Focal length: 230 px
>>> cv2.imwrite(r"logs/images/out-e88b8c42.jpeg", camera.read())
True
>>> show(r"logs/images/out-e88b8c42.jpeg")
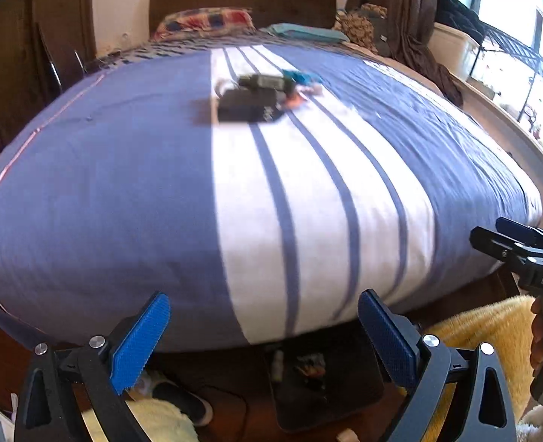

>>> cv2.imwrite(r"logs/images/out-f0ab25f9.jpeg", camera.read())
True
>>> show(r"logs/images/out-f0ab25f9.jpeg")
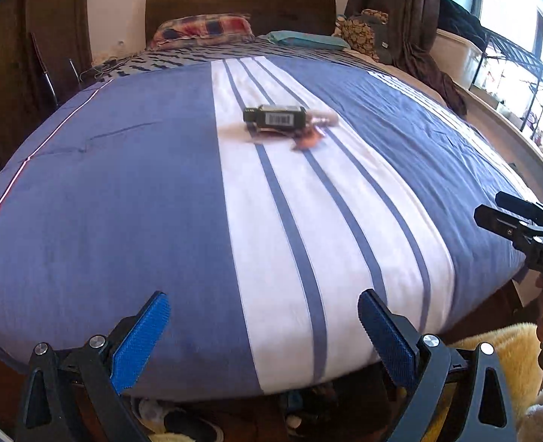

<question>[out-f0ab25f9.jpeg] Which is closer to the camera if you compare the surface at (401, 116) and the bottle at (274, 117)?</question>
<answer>bottle at (274, 117)</answer>
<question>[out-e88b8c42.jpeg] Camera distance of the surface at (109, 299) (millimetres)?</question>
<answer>144</answer>
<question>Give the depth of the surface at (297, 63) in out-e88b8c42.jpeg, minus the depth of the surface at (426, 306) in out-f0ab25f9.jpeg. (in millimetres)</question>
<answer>341</answer>
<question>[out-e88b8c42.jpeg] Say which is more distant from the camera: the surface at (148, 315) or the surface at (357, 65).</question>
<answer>surface at (357, 65)</answer>
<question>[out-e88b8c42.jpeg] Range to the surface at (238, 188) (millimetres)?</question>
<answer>177</answer>
